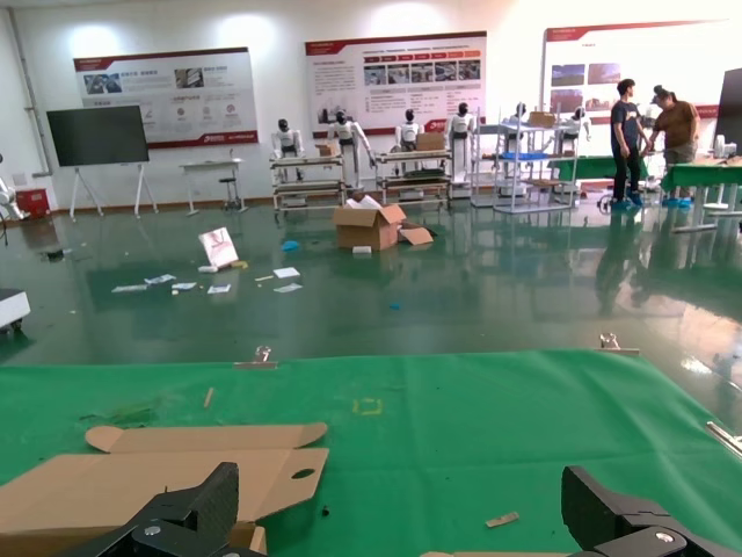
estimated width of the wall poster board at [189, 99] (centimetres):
126.8
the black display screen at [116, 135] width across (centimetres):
75.4
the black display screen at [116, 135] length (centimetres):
119.0
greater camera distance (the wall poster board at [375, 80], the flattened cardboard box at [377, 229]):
wall poster board
